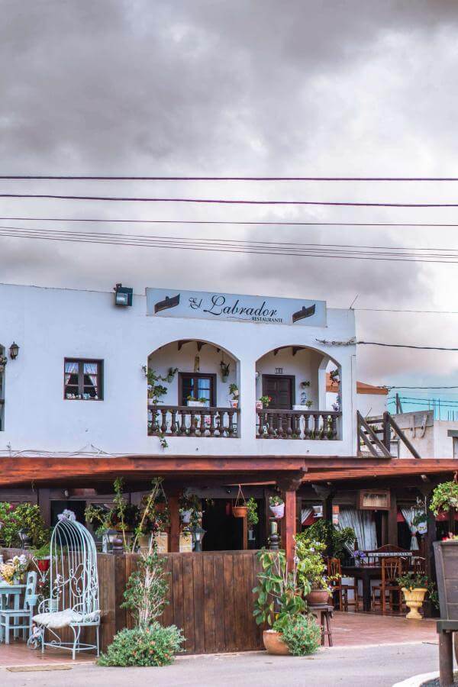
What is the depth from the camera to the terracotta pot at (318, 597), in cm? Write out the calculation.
Edges: (306, 597), (330, 597)
Actual size parallel to the image plane ≈ 31.0 cm
Size in the image = 330 − 306 = 24 px
Focal length ≈ 1020 px
Depth = focal length × actual size ÷ size in the image = 1020 × 31.0 ÷ 24 = 1317.5 cm
